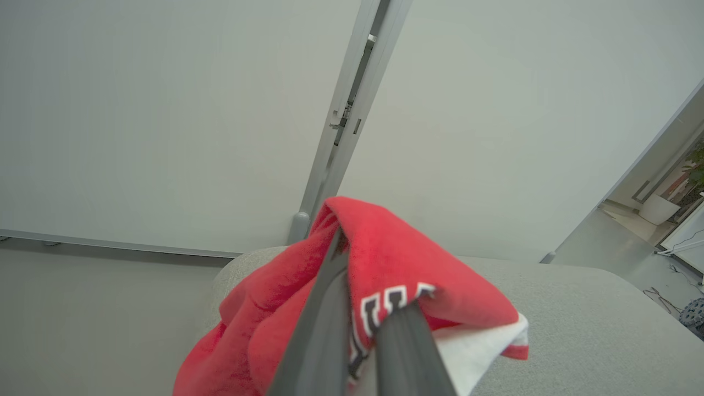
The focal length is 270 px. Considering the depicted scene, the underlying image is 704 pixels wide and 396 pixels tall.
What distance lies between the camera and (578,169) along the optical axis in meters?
0.788

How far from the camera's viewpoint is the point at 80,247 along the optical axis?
63.4 centimetres

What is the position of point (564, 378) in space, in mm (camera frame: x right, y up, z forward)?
(264, -225, 322)

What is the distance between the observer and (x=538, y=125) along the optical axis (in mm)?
671

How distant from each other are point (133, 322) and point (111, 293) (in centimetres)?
9.2

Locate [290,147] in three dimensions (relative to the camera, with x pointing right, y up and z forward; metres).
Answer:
(-0.133, 0.108, 0.587)

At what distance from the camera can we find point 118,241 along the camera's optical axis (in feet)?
2.027

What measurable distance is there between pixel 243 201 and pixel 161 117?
0.764 ft

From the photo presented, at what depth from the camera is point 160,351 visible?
1.694 ft

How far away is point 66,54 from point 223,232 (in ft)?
1.438

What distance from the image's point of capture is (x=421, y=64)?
0.540m

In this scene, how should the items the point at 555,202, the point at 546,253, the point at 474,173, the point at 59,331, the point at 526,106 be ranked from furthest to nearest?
the point at 546,253, the point at 555,202, the point at 474,173, the point at 526,106, the point at 59,331

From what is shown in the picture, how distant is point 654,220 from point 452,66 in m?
3.541

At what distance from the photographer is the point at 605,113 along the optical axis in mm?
688

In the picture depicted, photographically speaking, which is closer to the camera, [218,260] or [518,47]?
[518,47]

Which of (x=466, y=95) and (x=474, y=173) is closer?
(x=466, y=95)

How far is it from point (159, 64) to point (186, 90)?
0.183 feet

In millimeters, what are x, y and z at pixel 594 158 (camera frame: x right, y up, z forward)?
(716, 116, 772)

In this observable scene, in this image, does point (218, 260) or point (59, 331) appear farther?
point (218, 260)

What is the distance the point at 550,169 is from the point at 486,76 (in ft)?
1.264

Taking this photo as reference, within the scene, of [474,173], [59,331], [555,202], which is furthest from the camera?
[555,202]

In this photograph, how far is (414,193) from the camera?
72.5 centimetres

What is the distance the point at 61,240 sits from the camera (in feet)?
2.060
